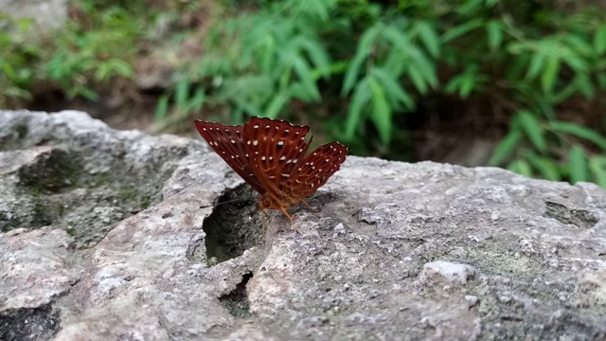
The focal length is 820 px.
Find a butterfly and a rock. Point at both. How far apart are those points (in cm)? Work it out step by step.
Butterfly: pixel (274, 159), depth ≈ 22.8 cm
Rock: pixel (447, 272), depth ≈ 20.8 cm
Difference in the image plane ≈ 5.3 cm
Depth difference = 22.8 - 20.8 = 2.0 cm
Straight-line distance = √(difference in the image plane² + depth difference²) = √(5.3² + 2.0²) = 5.7 cm
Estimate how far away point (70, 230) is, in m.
0.242
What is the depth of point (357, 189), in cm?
25.3
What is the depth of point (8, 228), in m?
0.240
